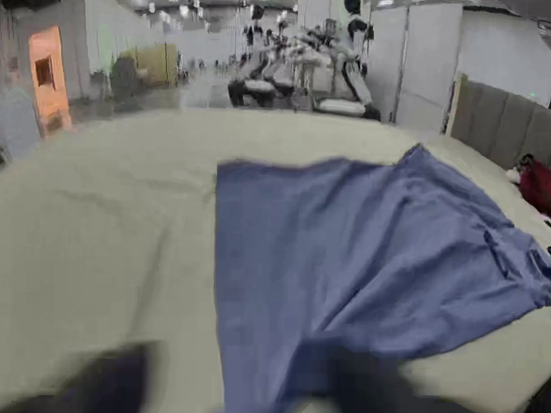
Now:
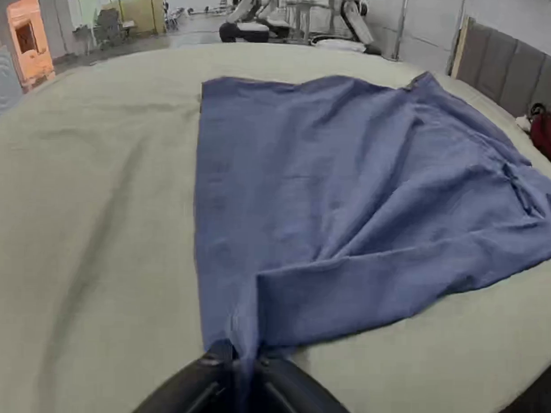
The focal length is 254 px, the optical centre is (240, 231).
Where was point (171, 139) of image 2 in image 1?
[191, 225]
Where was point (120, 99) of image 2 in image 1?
[140, 170]
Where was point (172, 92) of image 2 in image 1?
[189, 170]
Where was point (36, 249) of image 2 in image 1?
[76, 316]
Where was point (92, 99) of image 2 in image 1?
[113, 164]
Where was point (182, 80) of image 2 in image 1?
[197, 157]
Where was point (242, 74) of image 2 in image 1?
[251, 153]
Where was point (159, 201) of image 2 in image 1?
[185, 286]
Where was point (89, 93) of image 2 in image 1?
[110, 157]
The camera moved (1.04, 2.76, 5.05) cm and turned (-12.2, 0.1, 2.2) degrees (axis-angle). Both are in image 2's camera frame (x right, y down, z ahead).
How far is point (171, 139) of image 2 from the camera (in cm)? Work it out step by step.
Match in image 1: (191, 225)
Lens distortion: too large to triangulate
Depth by eye ≈ 25.5 cm
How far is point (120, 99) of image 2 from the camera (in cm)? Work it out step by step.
Match in image 1: (140, 170)
Lens distortion: too large to triangulate
Depth by eye ≈ 37.7 cm
